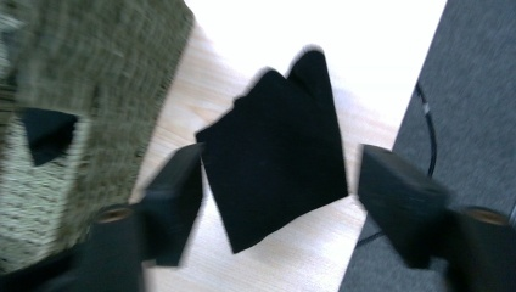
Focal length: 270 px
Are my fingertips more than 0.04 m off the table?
Yes.

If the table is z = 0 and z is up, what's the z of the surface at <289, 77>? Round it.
Measured up from the table, the surface at <289, 77> is at 0.00 m.

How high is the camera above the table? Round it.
The lens's height over the table is 0.19 m.

